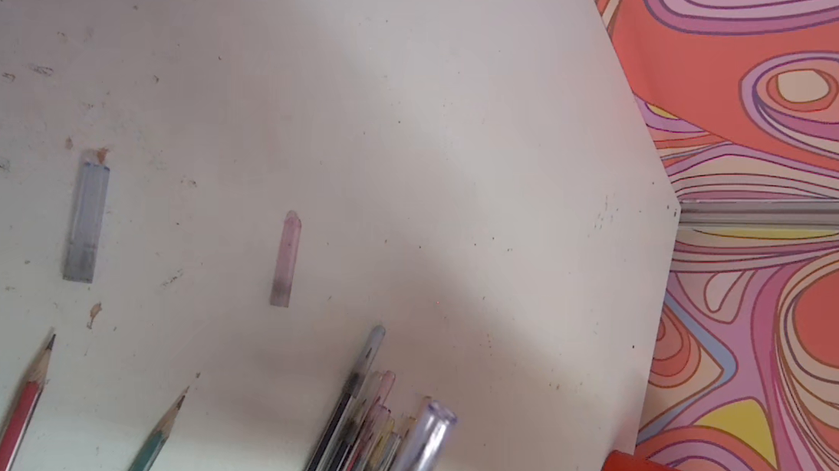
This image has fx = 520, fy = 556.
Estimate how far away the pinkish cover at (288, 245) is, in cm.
27.9
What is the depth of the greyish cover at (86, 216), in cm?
20.7
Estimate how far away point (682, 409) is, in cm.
82.3
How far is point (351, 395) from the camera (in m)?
0.333
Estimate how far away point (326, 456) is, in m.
0.323
